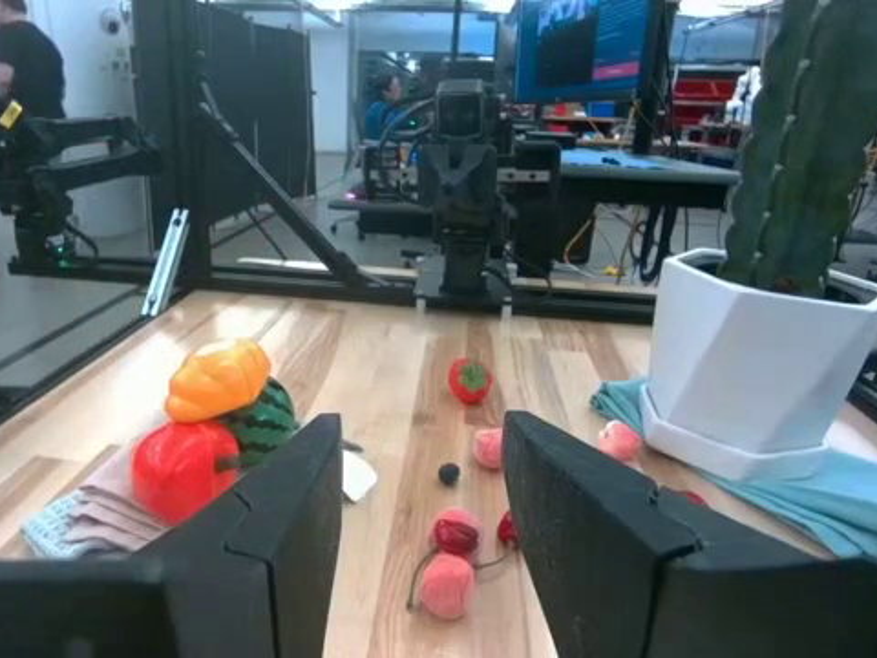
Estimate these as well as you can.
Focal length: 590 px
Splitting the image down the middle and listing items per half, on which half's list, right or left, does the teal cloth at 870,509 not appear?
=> Left.
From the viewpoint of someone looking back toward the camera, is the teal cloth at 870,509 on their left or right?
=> Left.
